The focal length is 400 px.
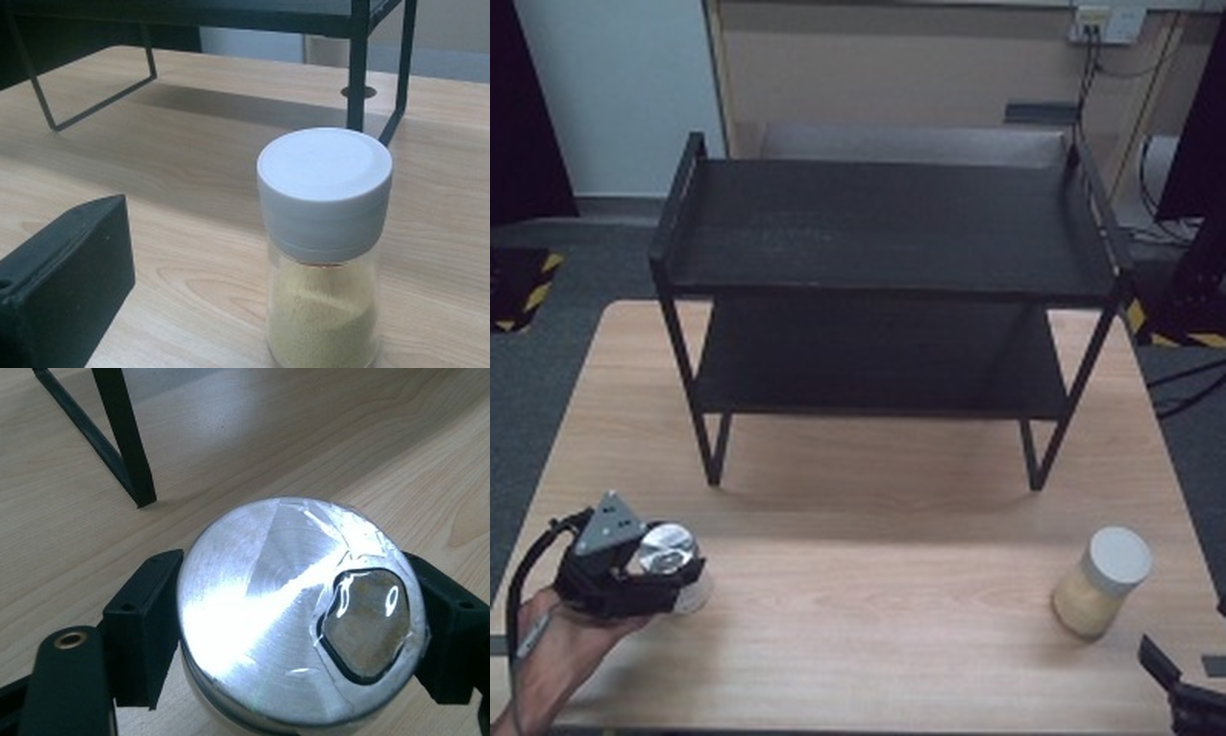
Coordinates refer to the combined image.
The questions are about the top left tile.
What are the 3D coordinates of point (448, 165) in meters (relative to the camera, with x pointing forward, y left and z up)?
(0.487, -0.257, 0.023)

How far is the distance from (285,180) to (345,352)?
4.93 inches

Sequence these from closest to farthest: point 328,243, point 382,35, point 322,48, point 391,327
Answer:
point 328,243
point 391,327
point 382,35
point 322,48

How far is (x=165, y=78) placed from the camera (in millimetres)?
851

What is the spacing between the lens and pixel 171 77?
2.810ft

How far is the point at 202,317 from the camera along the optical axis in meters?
0.336

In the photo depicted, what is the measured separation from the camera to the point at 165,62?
0.952 metres

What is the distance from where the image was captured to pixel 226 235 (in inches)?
16.46

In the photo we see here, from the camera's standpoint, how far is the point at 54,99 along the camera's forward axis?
0.799m

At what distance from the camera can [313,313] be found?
244mm

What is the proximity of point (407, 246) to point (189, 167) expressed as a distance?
0.295 metres

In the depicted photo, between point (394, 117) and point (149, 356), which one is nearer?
point (149, 356)

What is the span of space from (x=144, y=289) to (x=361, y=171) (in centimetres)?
23.6

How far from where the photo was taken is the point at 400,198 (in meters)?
0.440

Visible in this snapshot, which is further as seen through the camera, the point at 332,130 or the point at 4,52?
the point at 4,52

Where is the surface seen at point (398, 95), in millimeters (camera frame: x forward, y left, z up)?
(628, -248, 143)

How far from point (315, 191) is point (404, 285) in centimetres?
18.2
